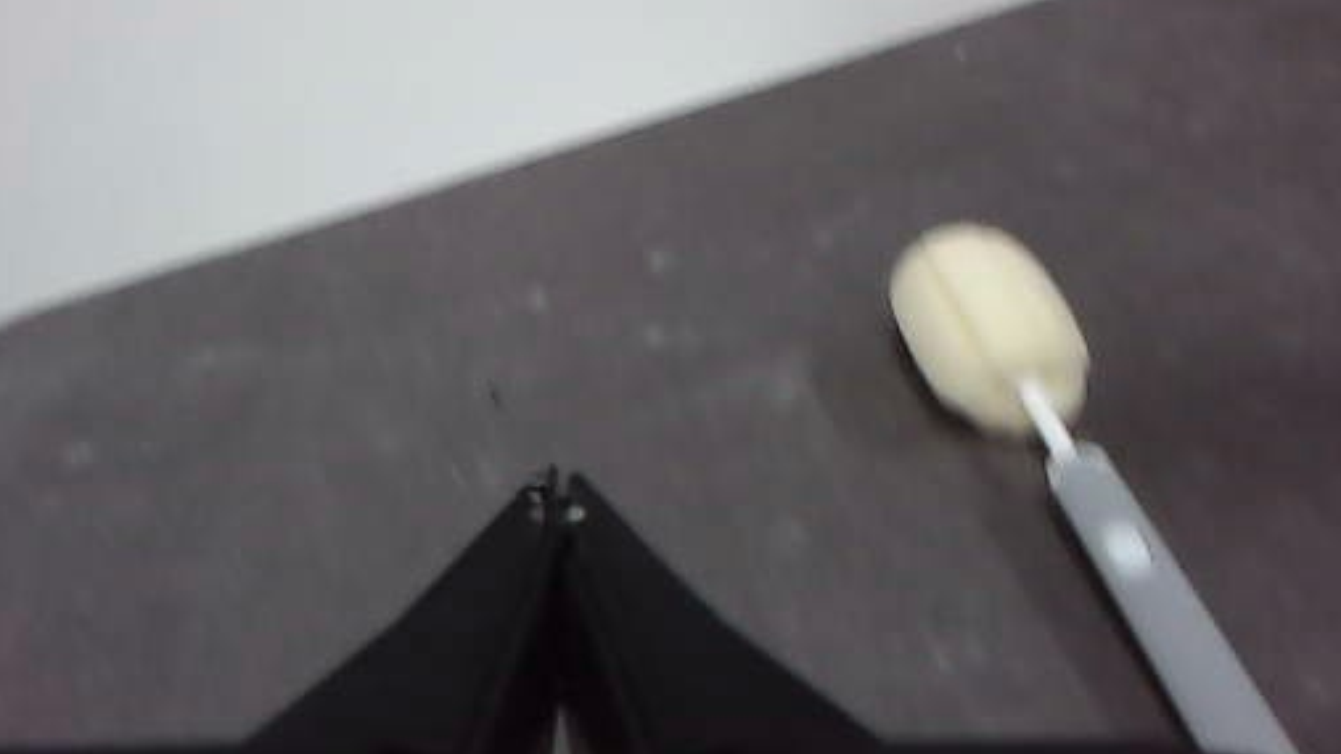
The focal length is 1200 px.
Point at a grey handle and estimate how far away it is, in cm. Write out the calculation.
Location: (1220, 707)
Opposite edges: (1174, 703), (1239, 662)
Apparent span = √((1239 - 1174)² + (703 - 662)²) = 77 px
Real span ≈ 1.9 cm
Depth = focal length · real span / apparent span = 1200 · 1.9 / 77 = 29.6 cm
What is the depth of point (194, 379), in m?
0.624
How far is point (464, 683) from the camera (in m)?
0.087
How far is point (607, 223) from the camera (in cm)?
64.9
